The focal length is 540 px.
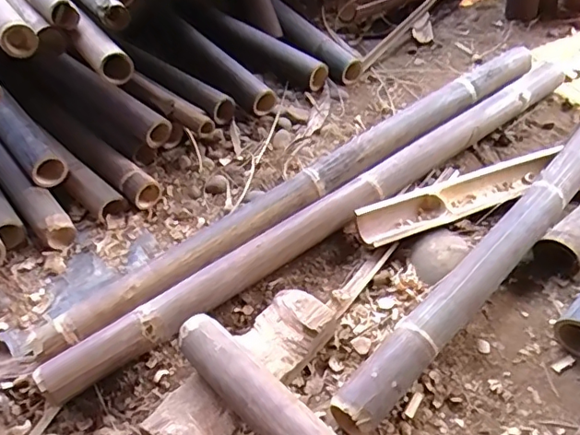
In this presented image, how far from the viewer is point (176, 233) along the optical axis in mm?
969

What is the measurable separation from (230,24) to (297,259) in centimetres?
69.3

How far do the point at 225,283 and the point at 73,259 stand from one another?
30.4cm

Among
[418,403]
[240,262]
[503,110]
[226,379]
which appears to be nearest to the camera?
[226,379]

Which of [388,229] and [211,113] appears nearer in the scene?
[388,229]

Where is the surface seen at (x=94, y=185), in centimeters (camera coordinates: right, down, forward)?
(-36.0, -5.8, 100.2)

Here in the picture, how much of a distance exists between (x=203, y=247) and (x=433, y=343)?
377 millimetres

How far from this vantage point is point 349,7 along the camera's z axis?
1419 millimetres

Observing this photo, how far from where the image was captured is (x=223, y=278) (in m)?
0.802

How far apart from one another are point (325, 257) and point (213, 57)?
56.3 cm

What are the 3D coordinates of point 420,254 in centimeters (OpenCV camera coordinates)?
(21.5, 6.1, 87.8)

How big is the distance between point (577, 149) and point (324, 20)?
30.34 inches

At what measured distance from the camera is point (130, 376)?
0.756 metres

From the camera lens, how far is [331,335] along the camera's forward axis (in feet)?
2.636

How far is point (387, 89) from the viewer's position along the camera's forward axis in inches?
50.16

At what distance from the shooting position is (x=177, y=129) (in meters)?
1.111

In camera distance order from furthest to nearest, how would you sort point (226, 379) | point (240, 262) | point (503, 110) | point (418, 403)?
point (503, 110) > point (240, 262) > point (418, 403) > point (226, 379)

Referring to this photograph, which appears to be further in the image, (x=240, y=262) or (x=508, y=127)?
(x=508, y=127)

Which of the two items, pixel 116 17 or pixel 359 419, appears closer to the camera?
pixel 359 419

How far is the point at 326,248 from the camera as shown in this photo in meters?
0.931

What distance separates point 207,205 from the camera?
3.341ft

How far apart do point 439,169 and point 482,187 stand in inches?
3.66

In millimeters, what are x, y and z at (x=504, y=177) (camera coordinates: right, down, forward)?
(409, -76, 1021)
